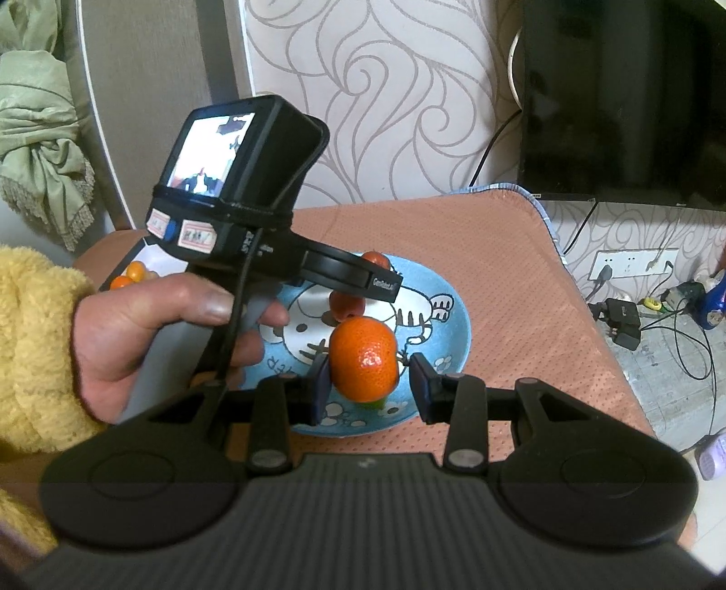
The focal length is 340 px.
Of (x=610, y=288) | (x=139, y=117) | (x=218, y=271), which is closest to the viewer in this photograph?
(x=218, y=271)

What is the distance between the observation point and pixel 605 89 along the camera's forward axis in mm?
396

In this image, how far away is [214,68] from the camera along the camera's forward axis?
0.424 m

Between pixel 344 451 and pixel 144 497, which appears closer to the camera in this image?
pixel 144 497

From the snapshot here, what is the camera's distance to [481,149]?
567mm

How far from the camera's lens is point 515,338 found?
282 mm

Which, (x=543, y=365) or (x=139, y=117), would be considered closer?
(x=543, y=365)

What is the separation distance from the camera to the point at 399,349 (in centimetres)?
28.0

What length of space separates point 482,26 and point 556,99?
17.8 cm

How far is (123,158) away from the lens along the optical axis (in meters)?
0.515

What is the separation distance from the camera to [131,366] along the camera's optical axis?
0.423ft

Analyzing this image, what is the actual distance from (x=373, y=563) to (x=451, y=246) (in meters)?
0.399

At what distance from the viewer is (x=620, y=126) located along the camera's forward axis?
17.02 inches

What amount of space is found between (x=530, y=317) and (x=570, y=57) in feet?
1.403

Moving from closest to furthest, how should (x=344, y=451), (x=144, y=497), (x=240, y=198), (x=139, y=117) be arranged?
(x=144, y=497) → (x=240, y=198) → (x=344, y=451) → (x=139, y=117)

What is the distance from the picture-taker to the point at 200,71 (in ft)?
1.410

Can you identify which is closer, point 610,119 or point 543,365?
point 543,365

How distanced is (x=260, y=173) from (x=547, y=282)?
328 millimetres

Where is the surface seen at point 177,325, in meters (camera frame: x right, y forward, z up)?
(-0.090, 0.141, -0.021)

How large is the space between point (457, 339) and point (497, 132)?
17.48 inches

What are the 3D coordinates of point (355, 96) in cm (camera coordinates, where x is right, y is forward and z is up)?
(-2.3, 51.9, 31.5)

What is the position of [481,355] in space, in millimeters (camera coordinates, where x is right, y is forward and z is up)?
(96, 271, -64)

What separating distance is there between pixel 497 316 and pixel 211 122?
0.284 meters
